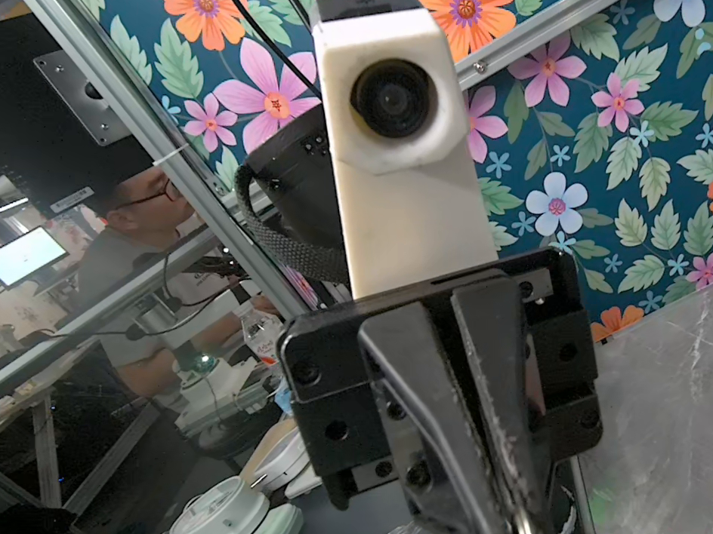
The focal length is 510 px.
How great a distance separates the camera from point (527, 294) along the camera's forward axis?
0.563 feet

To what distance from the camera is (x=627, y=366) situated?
0.585 meters

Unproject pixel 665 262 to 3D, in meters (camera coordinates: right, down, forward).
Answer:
(0.455, -0.009, 0.670)

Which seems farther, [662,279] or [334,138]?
[662,279]

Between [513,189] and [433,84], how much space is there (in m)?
0.587

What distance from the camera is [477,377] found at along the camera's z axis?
0.417 feet

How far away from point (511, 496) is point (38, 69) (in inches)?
34.58

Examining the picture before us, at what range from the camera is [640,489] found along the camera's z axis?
44.3 centimetres

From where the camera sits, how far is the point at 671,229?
651mm

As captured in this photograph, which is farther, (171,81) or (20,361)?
(20,361)

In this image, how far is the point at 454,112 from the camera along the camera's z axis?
13.7cm

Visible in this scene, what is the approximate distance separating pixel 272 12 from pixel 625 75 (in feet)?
1.411

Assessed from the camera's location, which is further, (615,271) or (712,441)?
(615,271)

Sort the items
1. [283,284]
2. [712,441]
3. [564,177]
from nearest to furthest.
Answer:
[712,441], [564,177], [283,284]

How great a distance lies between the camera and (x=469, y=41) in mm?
627

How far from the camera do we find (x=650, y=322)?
0.619 metres

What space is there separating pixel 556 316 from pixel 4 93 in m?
0.822

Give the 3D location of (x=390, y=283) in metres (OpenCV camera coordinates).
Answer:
(0.013, 0.005, 0.178)

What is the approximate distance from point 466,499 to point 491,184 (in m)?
0.633

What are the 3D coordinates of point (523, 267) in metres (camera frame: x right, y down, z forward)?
(0.058, 0.000, 0.173)

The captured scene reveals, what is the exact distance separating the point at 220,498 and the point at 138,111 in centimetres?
47.3

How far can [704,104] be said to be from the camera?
0.581m

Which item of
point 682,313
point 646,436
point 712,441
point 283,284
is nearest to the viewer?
point 712,441
